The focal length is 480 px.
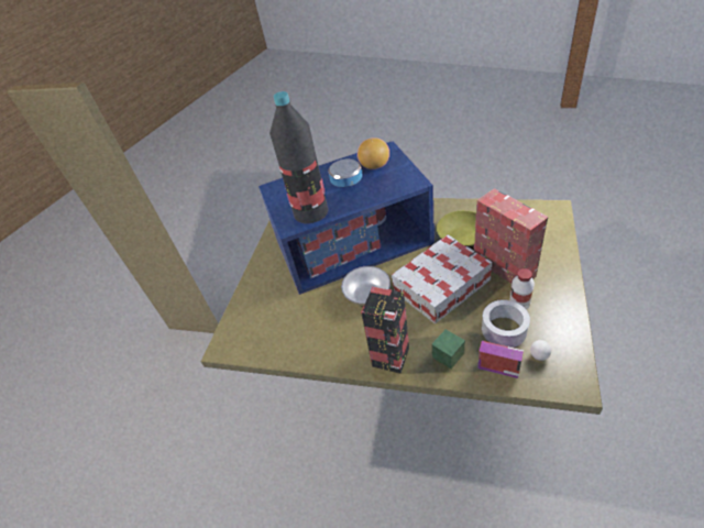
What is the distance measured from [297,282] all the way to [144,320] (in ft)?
4.58

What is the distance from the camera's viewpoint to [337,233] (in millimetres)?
1242

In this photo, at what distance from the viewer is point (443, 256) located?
1.22 meters

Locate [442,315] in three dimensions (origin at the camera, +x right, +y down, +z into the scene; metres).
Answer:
(0.220, 0.124, 1.157)

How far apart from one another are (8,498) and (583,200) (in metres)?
2.85

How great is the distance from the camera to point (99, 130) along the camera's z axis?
57.16 inches

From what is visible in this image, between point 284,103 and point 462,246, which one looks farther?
point 462,246

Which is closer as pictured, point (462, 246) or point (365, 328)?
point (365, 328)

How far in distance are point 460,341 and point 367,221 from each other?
0.40 metres

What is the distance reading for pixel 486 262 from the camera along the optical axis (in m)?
1.18

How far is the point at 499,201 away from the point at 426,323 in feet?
1.11

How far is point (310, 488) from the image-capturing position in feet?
5.44

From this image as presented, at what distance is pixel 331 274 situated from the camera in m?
1.30

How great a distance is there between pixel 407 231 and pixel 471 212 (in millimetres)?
188

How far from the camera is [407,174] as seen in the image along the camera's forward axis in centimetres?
124.9

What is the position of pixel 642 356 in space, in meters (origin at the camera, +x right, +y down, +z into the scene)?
(1.110, 0.354, 1.828)

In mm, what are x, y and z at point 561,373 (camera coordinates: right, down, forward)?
(447, 233, 1021)

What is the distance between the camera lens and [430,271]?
118.8cm

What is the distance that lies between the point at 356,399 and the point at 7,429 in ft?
4.86

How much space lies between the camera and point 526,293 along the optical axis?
1101mm
